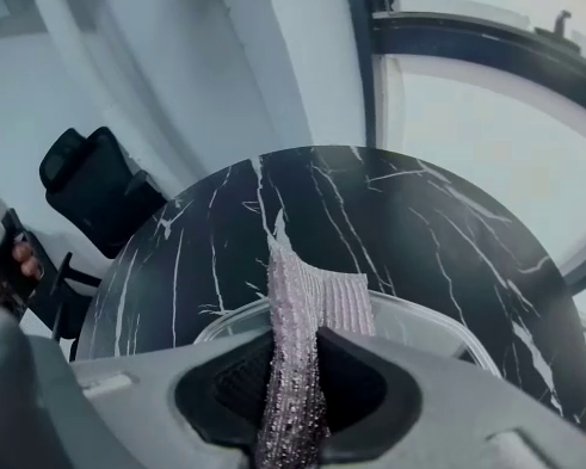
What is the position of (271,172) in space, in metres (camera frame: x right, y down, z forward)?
(-0.039, -0.110, 0.309)

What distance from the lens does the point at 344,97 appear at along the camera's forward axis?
13.40 inches

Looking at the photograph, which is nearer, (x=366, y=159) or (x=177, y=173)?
(x=366, y=159)

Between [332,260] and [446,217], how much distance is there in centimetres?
14.0

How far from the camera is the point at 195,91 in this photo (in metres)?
0.398

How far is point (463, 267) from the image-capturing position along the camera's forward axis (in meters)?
0.126

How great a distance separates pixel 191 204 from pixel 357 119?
458 millimetres

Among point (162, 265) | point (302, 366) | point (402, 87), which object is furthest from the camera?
point (402, 87)

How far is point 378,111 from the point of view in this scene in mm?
414

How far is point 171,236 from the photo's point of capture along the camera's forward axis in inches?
11.47

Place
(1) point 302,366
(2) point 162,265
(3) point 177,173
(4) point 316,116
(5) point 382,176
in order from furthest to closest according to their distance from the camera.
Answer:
1. (3) point 177,173
2. (4) point 316,116
3. (2) point 162,265
4. (5) point 382,176
5. (1) point 302,366

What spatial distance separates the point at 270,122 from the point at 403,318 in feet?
1.314

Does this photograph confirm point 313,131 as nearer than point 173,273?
No

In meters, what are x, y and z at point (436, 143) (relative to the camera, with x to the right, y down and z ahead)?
(0.443, -0.287, 0.431)

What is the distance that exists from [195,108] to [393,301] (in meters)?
0.683

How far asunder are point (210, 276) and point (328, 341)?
174 mm

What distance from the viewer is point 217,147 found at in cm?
57.5

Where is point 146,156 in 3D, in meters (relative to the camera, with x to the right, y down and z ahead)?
(-0.572, -0.300, 0.565)

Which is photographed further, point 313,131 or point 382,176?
point 313,131

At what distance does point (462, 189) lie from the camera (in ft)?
0.566

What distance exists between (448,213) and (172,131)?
97.5 cm

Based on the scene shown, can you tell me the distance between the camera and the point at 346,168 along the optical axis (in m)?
0.256

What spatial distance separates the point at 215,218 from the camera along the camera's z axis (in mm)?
277
